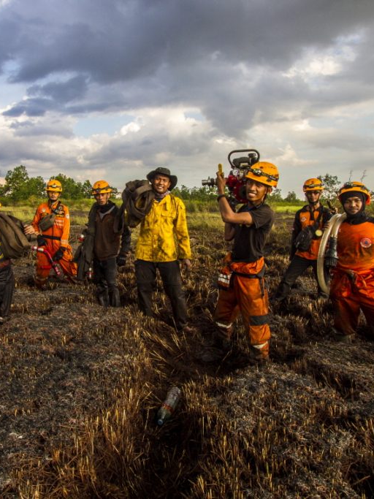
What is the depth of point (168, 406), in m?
2.977
